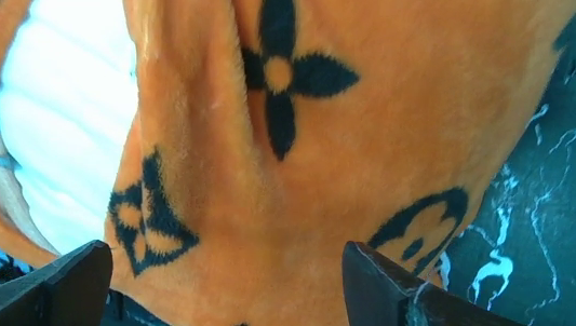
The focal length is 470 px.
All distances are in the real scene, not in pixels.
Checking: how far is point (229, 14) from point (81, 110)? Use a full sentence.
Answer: The distance of point (229, 14) from point (81, 110) is about 0.08 m.
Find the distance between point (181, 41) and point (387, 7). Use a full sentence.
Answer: The distance of point (181, 41) from point (387, 7) is about 0.07 m.
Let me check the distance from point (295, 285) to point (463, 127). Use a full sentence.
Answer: distance from point (295, 285) to point (463, 127) is roughly 0.10 m
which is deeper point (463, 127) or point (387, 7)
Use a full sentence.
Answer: Of point (463, 127) and point (387, 7), the one farther from the camera is point (463, 127).
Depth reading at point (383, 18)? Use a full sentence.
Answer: From the lens, point (383, 18) is about 0.16 m away.
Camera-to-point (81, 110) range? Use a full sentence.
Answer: Relative to the camera, point (81, 110) sits at a depth of 0.19 m.
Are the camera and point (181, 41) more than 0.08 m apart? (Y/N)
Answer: Y
